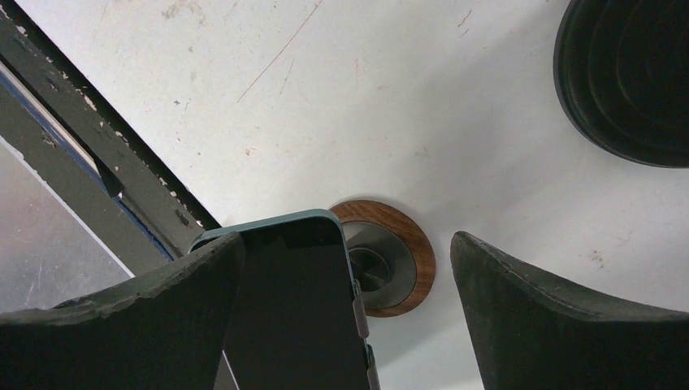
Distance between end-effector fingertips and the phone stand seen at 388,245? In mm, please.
Approximately 91 mm.

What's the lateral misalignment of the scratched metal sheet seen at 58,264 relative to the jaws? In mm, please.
Left: 326 mm.

